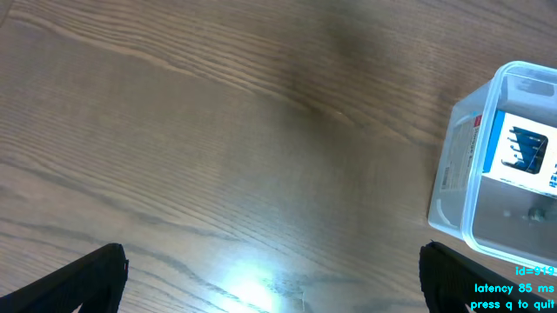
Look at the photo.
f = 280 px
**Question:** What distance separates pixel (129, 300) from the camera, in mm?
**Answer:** Approx. 344 mm

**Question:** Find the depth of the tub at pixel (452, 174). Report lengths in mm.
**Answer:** Approx. 301 mm

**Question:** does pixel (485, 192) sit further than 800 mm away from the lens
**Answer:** No

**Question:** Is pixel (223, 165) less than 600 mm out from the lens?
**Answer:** Yes

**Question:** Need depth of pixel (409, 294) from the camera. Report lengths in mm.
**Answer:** Approx. 335 mm

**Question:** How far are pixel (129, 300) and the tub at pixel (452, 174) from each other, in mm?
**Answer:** Approx. 405 mm

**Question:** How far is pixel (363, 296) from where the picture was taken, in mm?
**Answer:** Approx. 336 mm

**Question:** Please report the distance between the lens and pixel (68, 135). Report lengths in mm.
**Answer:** Approx. 372 mm

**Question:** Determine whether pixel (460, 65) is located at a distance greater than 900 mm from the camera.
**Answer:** No

